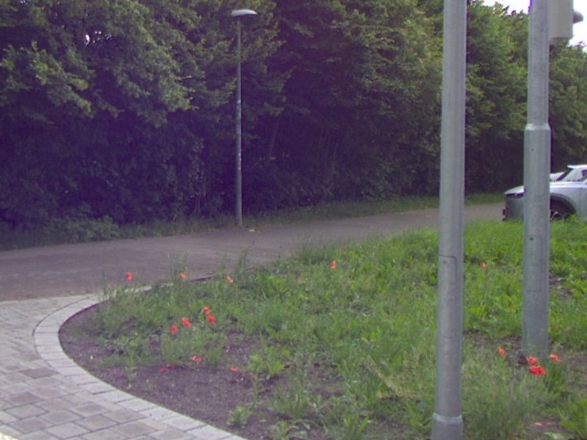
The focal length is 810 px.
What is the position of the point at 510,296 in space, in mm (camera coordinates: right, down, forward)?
(2065, 700, 8764)

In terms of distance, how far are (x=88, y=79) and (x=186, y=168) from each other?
5198 millimetres

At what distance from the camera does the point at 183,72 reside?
1454 centimetres

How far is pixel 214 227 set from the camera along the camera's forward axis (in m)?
14.9

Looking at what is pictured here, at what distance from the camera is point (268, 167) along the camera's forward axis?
66.4 ft

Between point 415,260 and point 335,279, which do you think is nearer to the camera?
point 335,279

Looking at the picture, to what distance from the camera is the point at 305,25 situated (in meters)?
17.5

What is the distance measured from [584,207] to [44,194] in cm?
1008

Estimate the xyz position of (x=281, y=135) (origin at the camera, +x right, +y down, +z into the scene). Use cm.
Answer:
(-34, -213, 2169)

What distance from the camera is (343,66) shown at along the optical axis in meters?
18.6

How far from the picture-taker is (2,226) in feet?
41.3

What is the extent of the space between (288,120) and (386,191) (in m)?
5.75

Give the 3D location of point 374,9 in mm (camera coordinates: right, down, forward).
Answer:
(1790, -4627, 19083)

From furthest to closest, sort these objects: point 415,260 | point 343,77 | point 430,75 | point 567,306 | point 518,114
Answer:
point 518,114
point 430,75
point 343,77
point 415,260
point 567,306

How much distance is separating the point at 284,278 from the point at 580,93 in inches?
1276

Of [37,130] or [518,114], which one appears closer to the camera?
[37,130]

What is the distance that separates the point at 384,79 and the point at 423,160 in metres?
8.69

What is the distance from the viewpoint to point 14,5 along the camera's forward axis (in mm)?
11400

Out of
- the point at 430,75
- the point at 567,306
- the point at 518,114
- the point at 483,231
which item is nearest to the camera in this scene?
the point at 567,306

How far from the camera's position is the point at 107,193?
49.4 feet

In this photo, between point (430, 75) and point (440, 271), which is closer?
point (440, 271)

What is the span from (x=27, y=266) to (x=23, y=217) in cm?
441

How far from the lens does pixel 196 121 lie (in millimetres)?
16676
